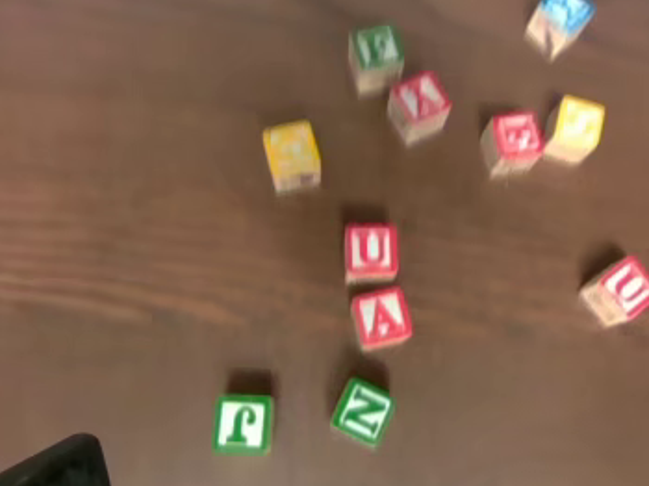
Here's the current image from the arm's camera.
If the gripper must avoid moving toward the yellow-faced cube at (x=577, y=117), should it shift right or left in the camera image?
left

Treated as a south-up map, would the plain-sided cube at (x=564, y=13) lie to the south of the yellow-faced cube at (x=577, y=117)?
yes

